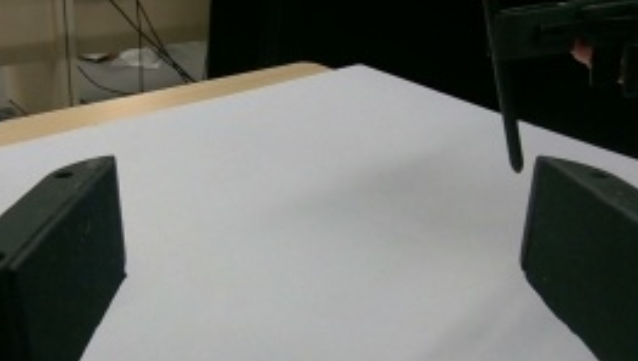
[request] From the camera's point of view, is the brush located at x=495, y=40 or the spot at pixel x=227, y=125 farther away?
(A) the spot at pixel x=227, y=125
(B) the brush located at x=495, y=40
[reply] (A) the spot at pixel x=227, y=125
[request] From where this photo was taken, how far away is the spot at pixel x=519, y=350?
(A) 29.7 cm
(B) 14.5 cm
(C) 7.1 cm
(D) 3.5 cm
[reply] (A) 29.7 cm
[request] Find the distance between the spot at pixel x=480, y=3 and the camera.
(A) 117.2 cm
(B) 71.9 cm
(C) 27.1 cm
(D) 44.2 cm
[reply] (A) 117.2 cm
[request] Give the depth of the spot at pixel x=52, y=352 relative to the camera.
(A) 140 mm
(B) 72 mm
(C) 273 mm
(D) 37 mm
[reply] (B) 72 mm
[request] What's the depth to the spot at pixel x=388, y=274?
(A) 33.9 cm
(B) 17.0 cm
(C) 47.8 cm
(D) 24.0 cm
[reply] (A) 33.9 cm
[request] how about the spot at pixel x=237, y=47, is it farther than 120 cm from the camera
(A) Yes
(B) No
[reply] (A) Yes
